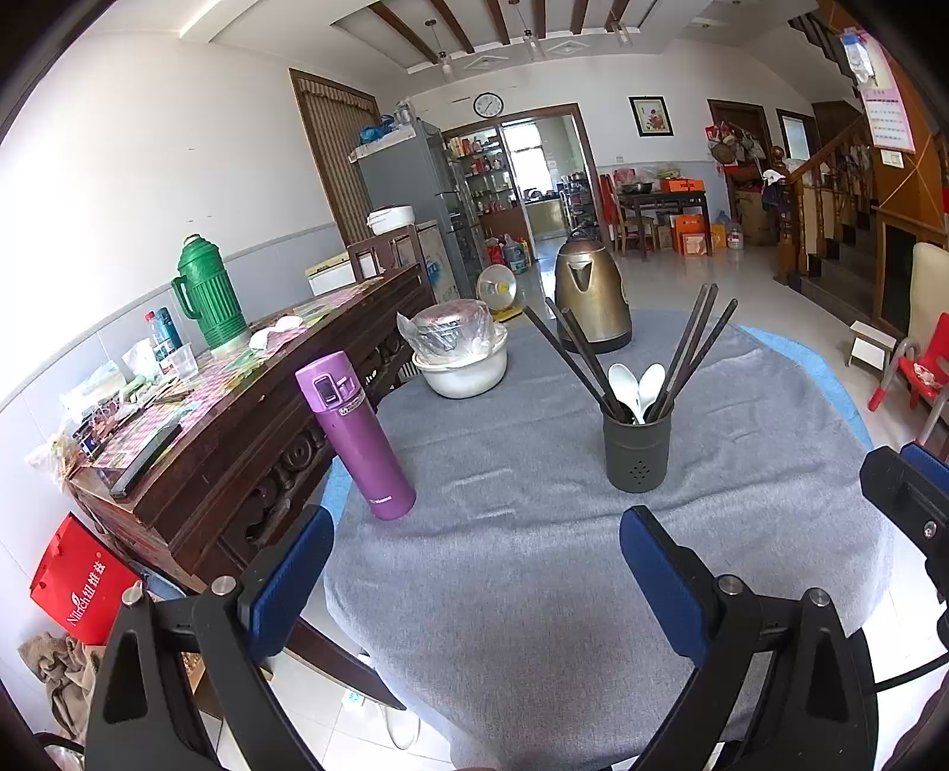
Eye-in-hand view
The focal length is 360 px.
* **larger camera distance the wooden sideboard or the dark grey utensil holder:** the wooden sideboard
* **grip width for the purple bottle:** 5.9 cm
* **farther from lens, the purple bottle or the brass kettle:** the brass kettle
